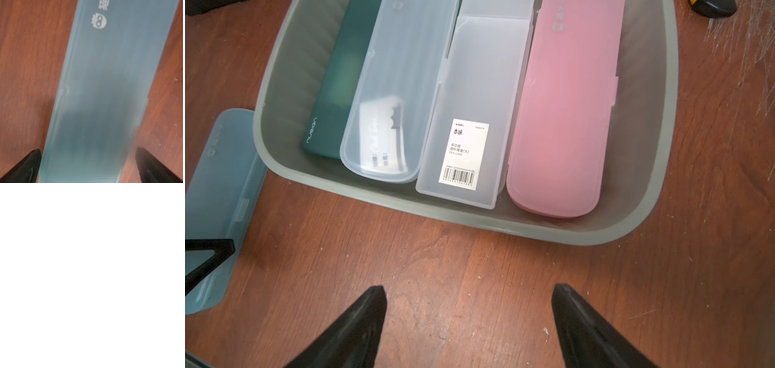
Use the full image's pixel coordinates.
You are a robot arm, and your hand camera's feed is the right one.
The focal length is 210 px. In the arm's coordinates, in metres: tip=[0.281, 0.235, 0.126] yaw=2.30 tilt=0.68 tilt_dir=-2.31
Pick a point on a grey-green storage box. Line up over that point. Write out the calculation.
Grey-green storage box: at (536, 229)
Where the gripper would land: (482, 261)
Offset right in the image ≈ 0.042 m
Offset up in the image ≈ 0.030 m
Image right, in the arm's axes = (cos(yaw), sin(yaw)) = (cos(2.30), sin(2.30)) = (-0.666, 0.746)
Image up, in the arm's axes = (-sin(yaw), cos(yaw)) = (-0.746, -0.666)
Move = offset right × image right + offset up × image up = 0.042 × (-0.666, 0.746) + 0.030 × (-0.746, -0.666) = (-0.050, 0.011) m
Goal = tip + move = (0.281, 0.235) + (-0.050, 0.011) = (0.231, 0.246) m
Distance to move = √((-0.050)² + 0.011²) = 0.051 m
Lined up to begin with (within 0.02 m)? 0.051 ≥ 0.02, so no
